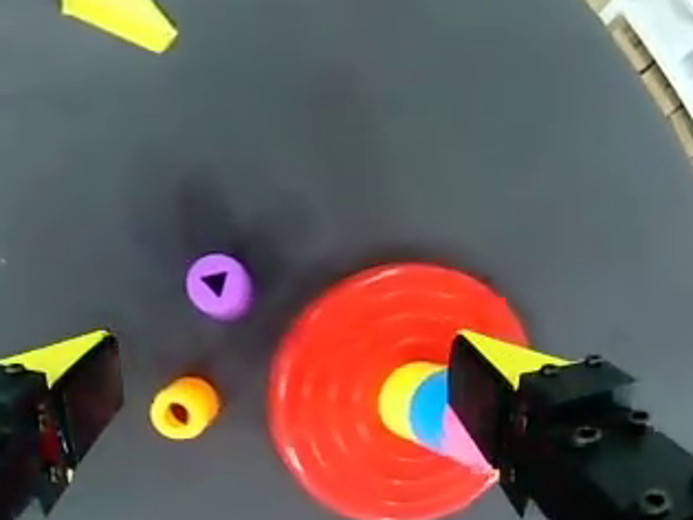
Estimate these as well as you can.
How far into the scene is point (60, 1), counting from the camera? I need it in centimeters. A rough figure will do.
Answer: about 11 cm
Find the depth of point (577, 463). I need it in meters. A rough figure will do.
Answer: about 0.06 m
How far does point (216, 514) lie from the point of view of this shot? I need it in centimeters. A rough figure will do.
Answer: about 26 cm
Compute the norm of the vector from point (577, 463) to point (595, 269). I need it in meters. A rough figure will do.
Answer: about 0.32 m
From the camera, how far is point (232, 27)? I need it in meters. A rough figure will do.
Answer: about 0.32 m
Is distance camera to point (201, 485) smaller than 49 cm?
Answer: yes
